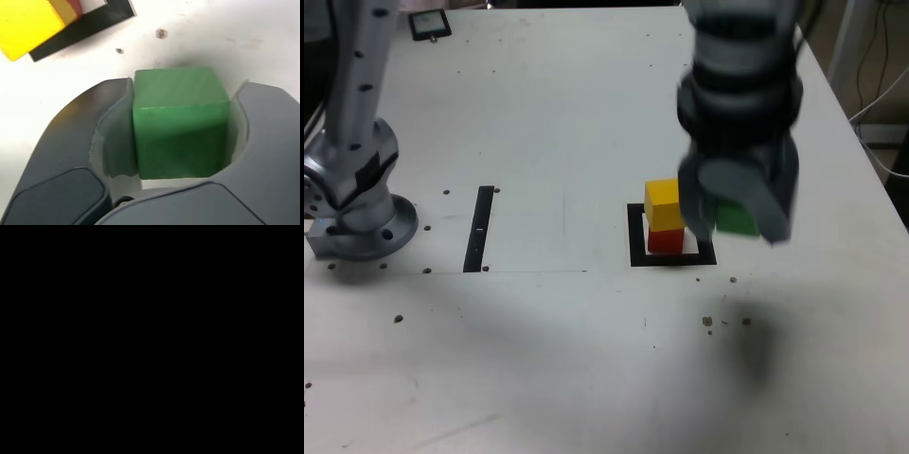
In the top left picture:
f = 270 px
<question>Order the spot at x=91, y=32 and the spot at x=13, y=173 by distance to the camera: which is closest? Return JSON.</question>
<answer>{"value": "spot at x=91, y=32"}</answer>
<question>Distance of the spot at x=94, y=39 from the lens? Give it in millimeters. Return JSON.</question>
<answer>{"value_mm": 229}</answer>
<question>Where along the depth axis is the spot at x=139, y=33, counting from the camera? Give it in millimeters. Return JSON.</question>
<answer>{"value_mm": 230}</answer>
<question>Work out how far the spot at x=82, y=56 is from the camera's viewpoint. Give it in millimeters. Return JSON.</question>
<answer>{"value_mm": 234}</answer>
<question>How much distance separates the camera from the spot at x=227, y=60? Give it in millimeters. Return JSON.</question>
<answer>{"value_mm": 248}</answer>
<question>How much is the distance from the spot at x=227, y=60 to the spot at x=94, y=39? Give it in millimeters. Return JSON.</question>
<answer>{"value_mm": 120}</answer>
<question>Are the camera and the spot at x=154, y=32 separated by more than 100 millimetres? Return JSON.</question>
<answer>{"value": true}</answer>
